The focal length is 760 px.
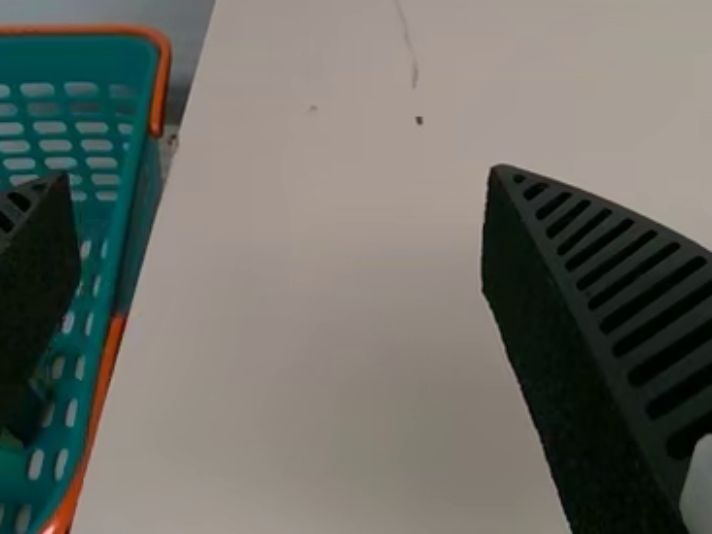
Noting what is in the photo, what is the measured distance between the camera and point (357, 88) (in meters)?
0.415

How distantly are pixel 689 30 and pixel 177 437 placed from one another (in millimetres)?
377

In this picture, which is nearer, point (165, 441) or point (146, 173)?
point (165, 441)

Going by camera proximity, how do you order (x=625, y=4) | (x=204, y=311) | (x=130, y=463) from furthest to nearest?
(x=625, y=4)
(x=204, y=311)
(x=130, y=463)

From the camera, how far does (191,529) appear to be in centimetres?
28.3

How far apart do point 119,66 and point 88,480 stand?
32.7 centimetres

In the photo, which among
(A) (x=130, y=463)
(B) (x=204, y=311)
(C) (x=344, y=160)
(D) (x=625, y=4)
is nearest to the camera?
(A) (x=130, y=463)

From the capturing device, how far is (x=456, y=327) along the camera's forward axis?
33.2 cm

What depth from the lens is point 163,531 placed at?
28.2 centimetres

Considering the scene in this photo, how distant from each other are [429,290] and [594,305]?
24.3cm

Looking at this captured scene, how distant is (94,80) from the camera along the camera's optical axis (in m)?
0.535

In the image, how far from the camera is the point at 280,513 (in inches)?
11.30

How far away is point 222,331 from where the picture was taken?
32.8cm

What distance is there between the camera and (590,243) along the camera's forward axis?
0.107 meters

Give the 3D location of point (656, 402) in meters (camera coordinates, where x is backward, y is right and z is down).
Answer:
(-0.085, 0.033, 0.015)

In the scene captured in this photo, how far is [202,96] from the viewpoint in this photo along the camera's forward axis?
1.343 ft

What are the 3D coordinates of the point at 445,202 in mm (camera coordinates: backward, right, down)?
(-370, 43, -32)

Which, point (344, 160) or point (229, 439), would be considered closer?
point (229, 439)

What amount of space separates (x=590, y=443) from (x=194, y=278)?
0.269 m

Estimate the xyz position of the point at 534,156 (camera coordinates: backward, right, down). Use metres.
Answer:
(-0.389, 0.092, -0.057)

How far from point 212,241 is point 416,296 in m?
0.098

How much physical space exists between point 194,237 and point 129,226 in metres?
0.060
